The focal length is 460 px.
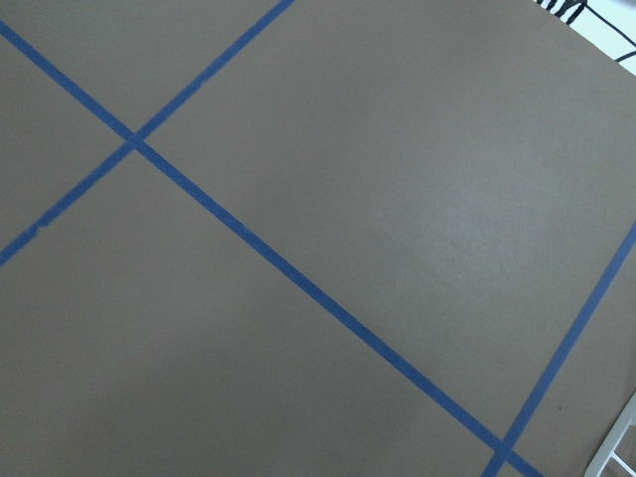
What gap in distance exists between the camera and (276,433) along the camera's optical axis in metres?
0.341

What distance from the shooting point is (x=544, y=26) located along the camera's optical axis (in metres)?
0.487

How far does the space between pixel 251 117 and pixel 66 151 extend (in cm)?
15.8

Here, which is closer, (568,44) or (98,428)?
(98,428)

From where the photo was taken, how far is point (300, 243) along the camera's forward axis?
0.385m

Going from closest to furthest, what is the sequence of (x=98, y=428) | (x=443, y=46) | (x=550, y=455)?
(x=98, y=428) < (x=550, y=455) < (x=443, y=46)

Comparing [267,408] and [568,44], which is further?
[568,44]

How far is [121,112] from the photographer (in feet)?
1.308

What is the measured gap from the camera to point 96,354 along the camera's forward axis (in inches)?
13.45

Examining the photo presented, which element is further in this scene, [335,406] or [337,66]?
[337,66]

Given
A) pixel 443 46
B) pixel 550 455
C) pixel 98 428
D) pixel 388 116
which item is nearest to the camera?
pixel 98 428

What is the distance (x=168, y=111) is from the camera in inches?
15.93

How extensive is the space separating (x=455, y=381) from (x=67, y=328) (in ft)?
0.995

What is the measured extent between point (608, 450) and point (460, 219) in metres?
0.217

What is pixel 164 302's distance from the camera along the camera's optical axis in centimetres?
35.8

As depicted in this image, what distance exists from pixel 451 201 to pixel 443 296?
88 millimetres

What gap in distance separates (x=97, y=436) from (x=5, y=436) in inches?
2.45

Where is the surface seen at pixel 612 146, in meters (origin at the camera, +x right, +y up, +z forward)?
(0.291, 0.090, 0.454)

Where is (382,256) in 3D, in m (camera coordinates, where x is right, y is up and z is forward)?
(0.054, -0.017, 0.391)

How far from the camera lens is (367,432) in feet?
1.147

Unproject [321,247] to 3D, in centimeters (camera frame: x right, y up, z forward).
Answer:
(0.2, -0.9, 38.7)

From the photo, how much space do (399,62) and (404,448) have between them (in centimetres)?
34.8

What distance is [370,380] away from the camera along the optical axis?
36.1 cm
